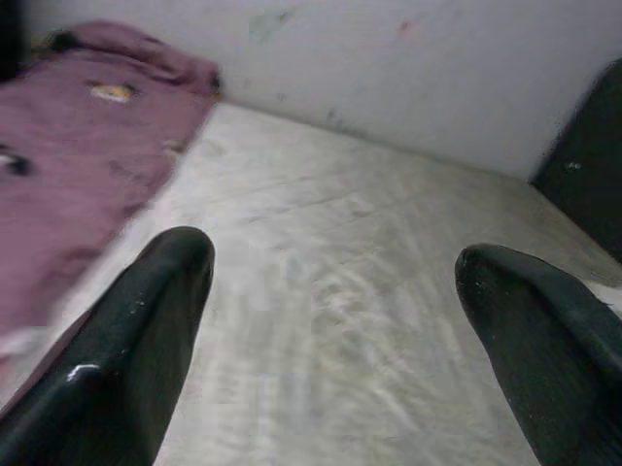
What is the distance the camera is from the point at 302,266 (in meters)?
0.74

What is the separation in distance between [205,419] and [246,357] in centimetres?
10.0

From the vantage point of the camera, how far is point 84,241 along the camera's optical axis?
1.939ft

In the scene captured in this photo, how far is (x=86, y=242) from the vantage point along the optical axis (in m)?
0.59

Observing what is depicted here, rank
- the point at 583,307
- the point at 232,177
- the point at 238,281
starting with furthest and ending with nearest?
the point at 232,177, the point at 238,281, the point at 583,307

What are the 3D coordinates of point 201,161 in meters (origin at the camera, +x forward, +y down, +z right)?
(0.954, -0.172, -0.267)

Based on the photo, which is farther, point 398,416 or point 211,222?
point 211,222

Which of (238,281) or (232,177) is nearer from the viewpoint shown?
(238,281)

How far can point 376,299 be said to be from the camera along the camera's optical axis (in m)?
0.71

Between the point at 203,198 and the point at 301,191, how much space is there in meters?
0.25

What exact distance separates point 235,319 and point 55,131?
602 millimetres

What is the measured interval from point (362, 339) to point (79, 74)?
3.439 feet

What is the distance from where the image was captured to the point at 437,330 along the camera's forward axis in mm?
696

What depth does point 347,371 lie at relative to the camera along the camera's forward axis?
56.7cm

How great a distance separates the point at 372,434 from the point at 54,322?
0.42 m

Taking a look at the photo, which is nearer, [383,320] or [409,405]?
[409,405]

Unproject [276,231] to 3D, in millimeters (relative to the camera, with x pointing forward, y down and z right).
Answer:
(803, -3, -73)

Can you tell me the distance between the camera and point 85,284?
56.1 centimetres

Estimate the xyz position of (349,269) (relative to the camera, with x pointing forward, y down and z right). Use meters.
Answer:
(0.767, 0.071, 0.071)

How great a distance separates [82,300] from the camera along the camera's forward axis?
539 mm

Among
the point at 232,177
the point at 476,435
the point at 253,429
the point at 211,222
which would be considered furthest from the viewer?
the point at 232,177

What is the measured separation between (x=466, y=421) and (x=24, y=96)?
1.11 m

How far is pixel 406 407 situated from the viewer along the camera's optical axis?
1.787ft
